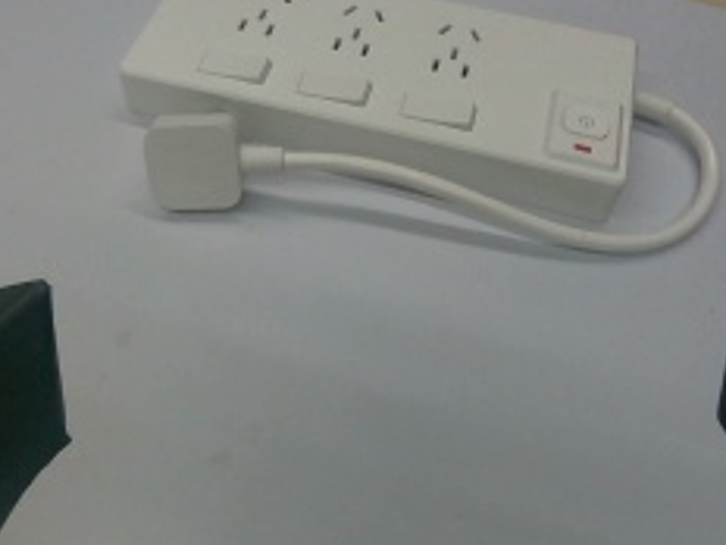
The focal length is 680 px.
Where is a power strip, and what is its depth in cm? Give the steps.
Pixel: (461, 101)
Edge pixels: (122, 75), (698, 130)
Span in pixels = √((698 − 122)² + (130 − 75)²) = 579 px
Real span ≈ 24.9 cm
Distance = focal length × real span ÷ span in pixels = 680 × 24.9 ÷ 579 = 29.2 cm
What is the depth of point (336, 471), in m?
0.22
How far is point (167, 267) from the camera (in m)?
0.27
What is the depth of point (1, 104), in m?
0.31
